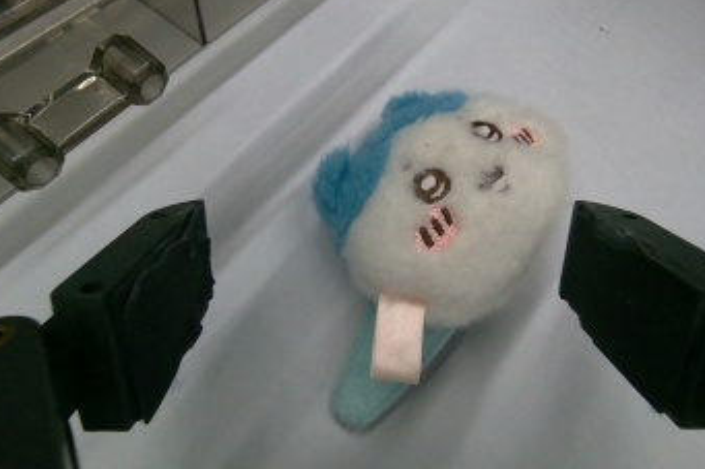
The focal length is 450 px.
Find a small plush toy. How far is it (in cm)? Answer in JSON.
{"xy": [441, 197], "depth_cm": 9.7}
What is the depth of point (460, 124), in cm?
10.6
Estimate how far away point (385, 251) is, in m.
0.10
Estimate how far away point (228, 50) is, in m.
0.15
